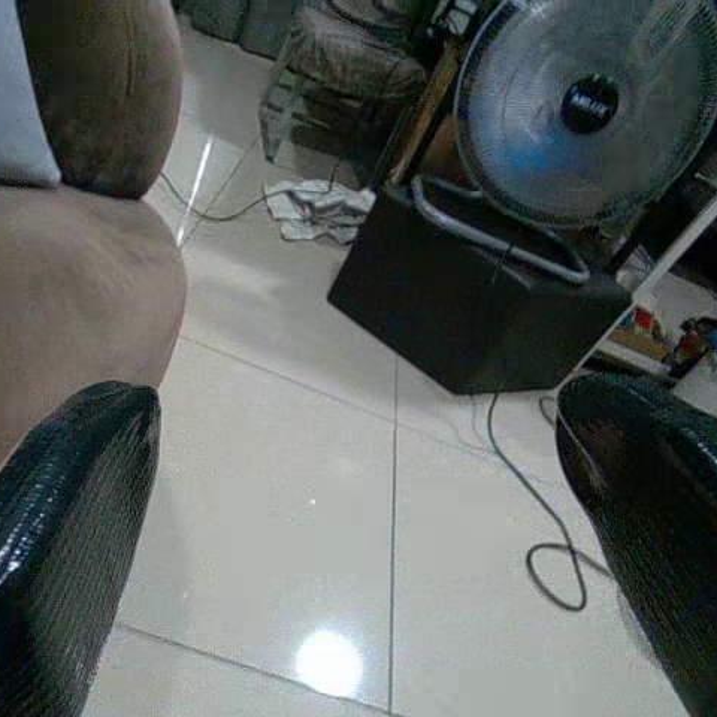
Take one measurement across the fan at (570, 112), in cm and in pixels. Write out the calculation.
Physical size ≈ 46.7 cm
Endpoints: (463, 67), (687, 162)
Size in pixels = √((687 − 463)² + (162 − 67)²) = 243 px
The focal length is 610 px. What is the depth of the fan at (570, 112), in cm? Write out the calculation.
Depth = focal length × physical size / size in pixels = 610 × 46.7 / 243 = 117.2 cm
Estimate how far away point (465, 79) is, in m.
1.17
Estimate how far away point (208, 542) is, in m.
0.89
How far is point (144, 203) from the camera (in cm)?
80.4
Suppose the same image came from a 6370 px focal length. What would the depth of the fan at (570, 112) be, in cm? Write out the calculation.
Depth = focal length × physical size / size in pixels = 6370 × 46.7 / 243 = 1224.2 cm
